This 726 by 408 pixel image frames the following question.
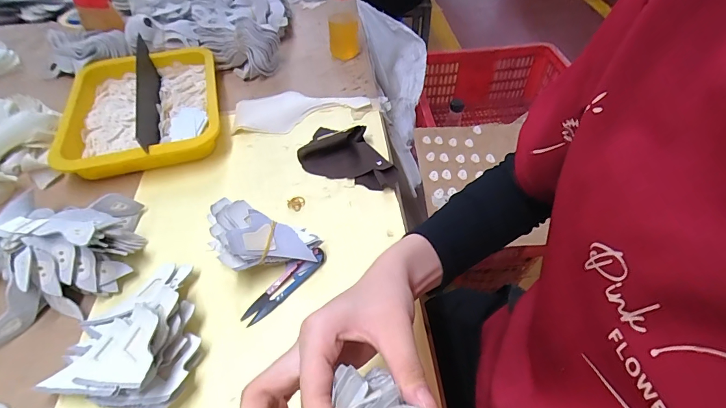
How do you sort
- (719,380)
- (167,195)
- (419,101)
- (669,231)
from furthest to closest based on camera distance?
(419,101), (167,195), (669,231), (719,380)

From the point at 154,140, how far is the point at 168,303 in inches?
10.28

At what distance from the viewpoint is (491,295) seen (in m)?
0.548

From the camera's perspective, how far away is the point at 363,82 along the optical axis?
629 millimetres

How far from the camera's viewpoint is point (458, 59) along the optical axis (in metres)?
1.146

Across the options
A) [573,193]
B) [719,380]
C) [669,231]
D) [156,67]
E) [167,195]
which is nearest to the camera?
[719,380]

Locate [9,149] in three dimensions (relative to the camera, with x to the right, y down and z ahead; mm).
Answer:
(-456, -70, 502)

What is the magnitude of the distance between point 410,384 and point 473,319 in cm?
36.4

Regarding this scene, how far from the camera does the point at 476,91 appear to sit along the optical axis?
118.9 centimetres

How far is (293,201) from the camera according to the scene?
457 mm

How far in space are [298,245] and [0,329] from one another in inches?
10.63

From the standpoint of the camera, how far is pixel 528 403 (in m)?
0.300

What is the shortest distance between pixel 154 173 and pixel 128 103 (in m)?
0.151

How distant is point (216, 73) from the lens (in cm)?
63.3

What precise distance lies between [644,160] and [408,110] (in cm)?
70.4

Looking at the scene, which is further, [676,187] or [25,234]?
[25,234]

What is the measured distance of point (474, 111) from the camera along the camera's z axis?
1.192 metres

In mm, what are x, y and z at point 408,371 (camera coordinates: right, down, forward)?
(25, 92, 212)

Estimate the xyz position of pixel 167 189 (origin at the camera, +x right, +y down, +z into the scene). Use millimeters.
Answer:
(-243, -18, 483)

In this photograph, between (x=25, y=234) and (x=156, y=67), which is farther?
(x=156, y=67)

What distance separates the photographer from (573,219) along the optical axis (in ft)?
0.872

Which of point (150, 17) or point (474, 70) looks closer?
point (150, 17)

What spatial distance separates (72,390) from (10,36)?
71.6 cm
